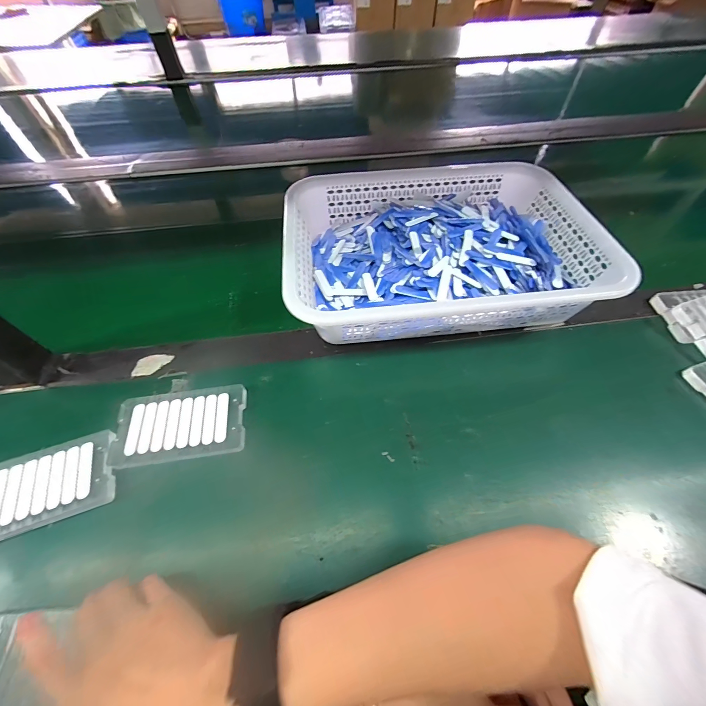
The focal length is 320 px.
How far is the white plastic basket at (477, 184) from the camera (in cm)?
41.1
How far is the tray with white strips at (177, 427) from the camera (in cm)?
31.6
